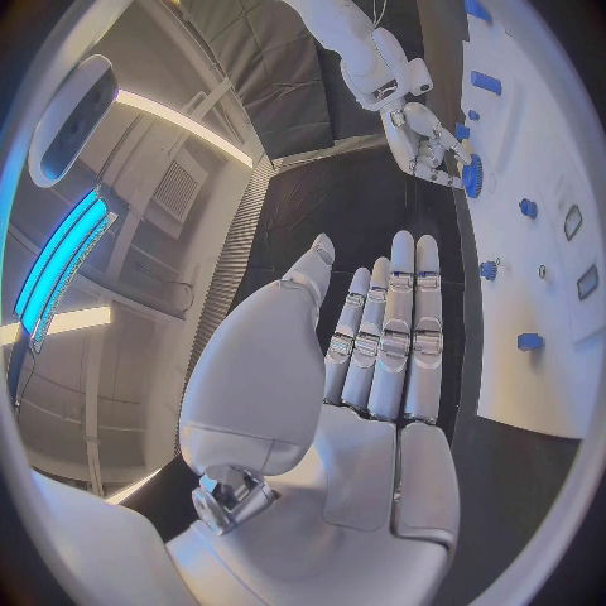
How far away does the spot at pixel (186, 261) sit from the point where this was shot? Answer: From the lens, the spot at pixel (186, 261) is about 68.7 inches away.
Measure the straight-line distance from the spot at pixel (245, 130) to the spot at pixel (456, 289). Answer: The segment joining the spot at pixel (245, 130) and the spot at pixel (456, 289) has a length of 120.0 inches.
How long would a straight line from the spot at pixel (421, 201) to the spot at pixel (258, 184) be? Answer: Going straight from the spot at pixel (421, 201) to the spot at pixel (258, 184) covers 54.1 inches.
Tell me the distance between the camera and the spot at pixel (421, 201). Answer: The spot at pixel (421, 201) lies at roughly 26.4 inches from the camera.
